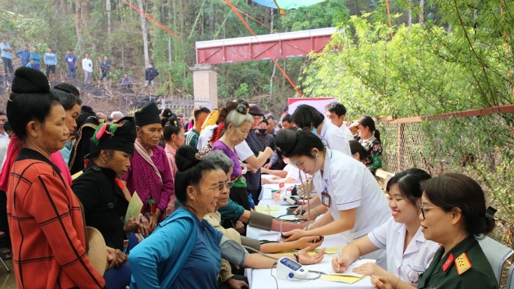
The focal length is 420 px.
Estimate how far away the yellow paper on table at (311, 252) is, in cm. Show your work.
Endpoints: (281, 252), (342, 247)
True size ≈ 32.2 cm
Size in the image = √((342 - 281)² + (252 - 247)²) = 61 px
Distance = focal length × true size / size in the image = 420 × 32.2 / 61 = 221.7 cm
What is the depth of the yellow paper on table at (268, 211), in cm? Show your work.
Endpoints: (255, 210), (281, 211)
True size ≈ 20.2 cm
Size in the image = √((281 - 255)² + (211 - 210)²) = 26 px
Distance = focal length × true size / size in the image = 420 × 20.2 / 26 = 326.3 cm
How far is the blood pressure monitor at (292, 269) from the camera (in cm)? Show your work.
Endpoints: (276, 270), (307, 270)
True size ≈ 13.6 cm
Size in the image = 307 - 276 = 31 px
Distance = focal length × true size / size in the image = 420 × 13.6 / 31 = 184.3 cm
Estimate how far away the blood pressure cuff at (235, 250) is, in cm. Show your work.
Endpoints: (219, 243), (246, 258)
True size ≈ 14.3 cm
Size in the image = √((246 - 219)² + (258 - 243)²) = 31 px
Distance = focal length × true size / size in the image = 420 × 14.3 / 31 = 193.7 cm
